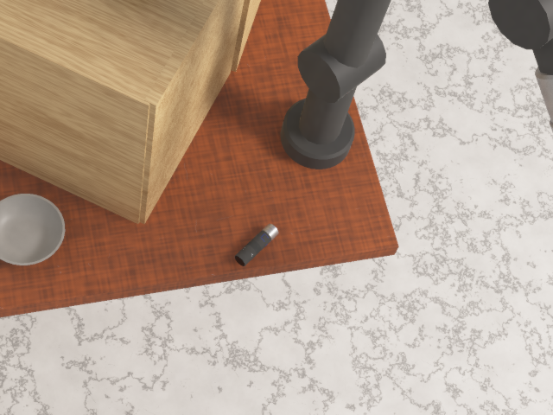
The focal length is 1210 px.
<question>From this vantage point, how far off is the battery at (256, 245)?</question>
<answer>Estimated at 154 cm.</answer>
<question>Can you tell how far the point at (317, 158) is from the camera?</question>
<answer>About 160 cm from the camera.</answer>
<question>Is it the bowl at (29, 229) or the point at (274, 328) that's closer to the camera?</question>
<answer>That would be the bowl at (29, 229).</answer>
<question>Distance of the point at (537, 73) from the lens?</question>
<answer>Depth: 119 cm.</answer>
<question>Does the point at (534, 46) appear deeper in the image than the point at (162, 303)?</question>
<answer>No.</answer>
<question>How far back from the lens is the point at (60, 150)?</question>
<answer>Close to 147 cm.</answer>
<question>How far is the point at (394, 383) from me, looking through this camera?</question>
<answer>Looks like 238 cm.</answer>
